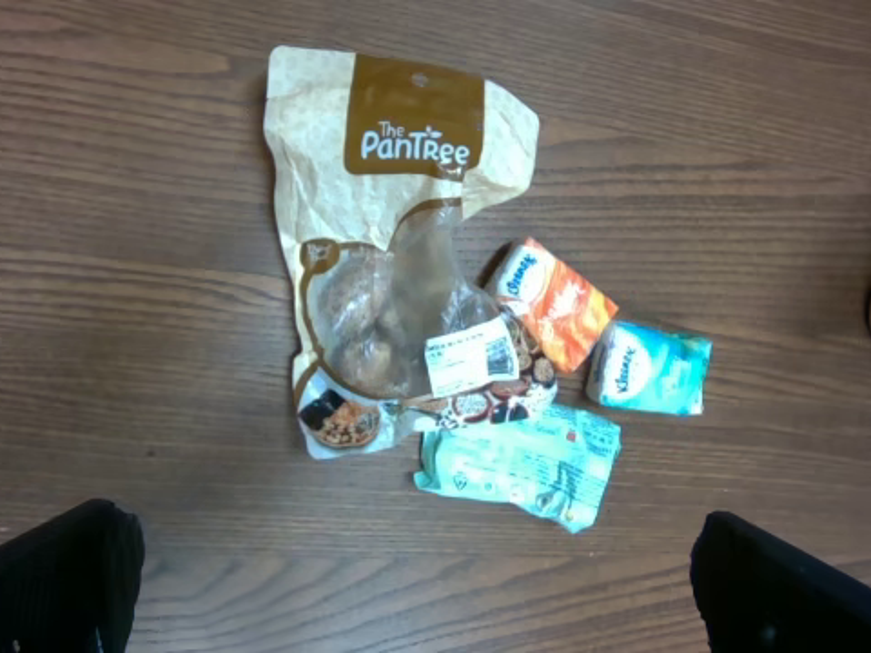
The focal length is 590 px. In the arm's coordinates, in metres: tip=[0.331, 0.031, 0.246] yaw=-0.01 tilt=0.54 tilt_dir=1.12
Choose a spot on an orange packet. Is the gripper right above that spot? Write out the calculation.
Orange packet: pixel (563, 309)
Going straight down, the gripper lands at: (300, 400)
Offset right in the image ≈ 0.151 m
Offset up in the image ≈ 0.054 m
Image right, in the arm's axes = (cos(yaw), sin(yaw)) = (cos(-0.01), sin(-0.01)) = (1.000, -0.010)
Image up, in the arm's axes = (-sin(yaw), cos(yaw)) = (0.010, 1.000)
Move = offset right * image right + offset up * image up = 0.151 * (1.000, -0.010) + 0.054 * (0.010, 1.000) = (0.152, 0.052) m
New position = tip + move = (0.331, 0.031) + (0.152, 0.052) = (0.483, 0.083) m
Length of the move = sqrt(0.152^2 + 0.052^2) = 0.161 m
Lined up (within 0.02 m)? 0.161 >= 0.02, so no
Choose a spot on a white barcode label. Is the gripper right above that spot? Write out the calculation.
White barcode label: pixel (470, 356)
Going straight down, the gripper lands at: (300, 400)
Offset right in the image ≈ 0.085 m
Offset up in the image ≈ 0.026 m
Image right, in the arm's axes = (cos(yaw), sin(yaw)) = (cos(-0.01), sin(-0.01)) = (1.000, -0.010)
Image up, in the arm's axes = (-sin(yaw), cos(yaw)) = (0.010, 1.000)
Move = offset right * image right + offset up * image up = 0.085 * (1.000, -0.010) + 0.026 * (0.010, 1.000) = (0.085, 0.025) m
New position = tip + move = (0.331, 0.031) + (0.085, 0.025) = (0.416, 0.056) m
Length of the move = sqrt(0.085^2 + 0.025^2) = 0.089 m
Lined up (within 0.02 m)? 0.089 >= 0.02, so no
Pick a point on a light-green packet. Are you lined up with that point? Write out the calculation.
Light-green packet: pixel (530, 463)
Going straight down, the gripper lands at: (300, 400)
Offset right in the image ≈ 0.132 m
Offset up in the image ≈ -0.038 m
Image right, in the arm's axes = (cos(yaw), sin(yaw)) = (cos(-0.01), sin(-0.01)) = (1.000, -0.010)
Image up, in the arm's axes = (-sin(yaw), cos(yaw)) = (0.010, 1.000)
Move = offset right * image right + offset up * image up = 0.132 * (1.000, -0.010) + (-0.038) * (0.010, 1.000) = (0.132, -0.039) m
New position = tip + move = (0.331, 0.031) + (0.132, -0.039) = (0.463, -0.008) m
Length of the move = sqrt(0.132^2 + (-0.039)^2) = 0.138 m
Lined up (within 0.02 m)? 0.138 >= 0.02, so no
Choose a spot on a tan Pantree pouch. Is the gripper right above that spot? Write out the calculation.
Tan Pantree pouch: pixel (401, 138)
Going straight down, the gripper lands at: (300, 400)
Offset right in the image ≈ 0.042 m
Offset up in the image ≈ 0.131 m
Image right, in the arm's axes = (cos(yaw), sin(yaw)) = (cos(-0.01), sin(-0.01)) = (1.000, -0.010)
Image up, in the arm's axes = (-sin(yaw), cos(yaw)) = (0.010, 1.000)
Move = offset right * image right + offset up * image up = 0.042 * (1.000, -0.010) + 0.131 * (0.010, 1.000) = (0.043, 0.131) m
New position = tip + move = (0.331, 0.031) + (0.043, 0.131) = (0.374, 0.162) m
Length of the move = sqrt(0.043^2 + 0.131^2) = 0.138 m
Lined up (within 0.02 m)? 0.138 >= 0.02, so no
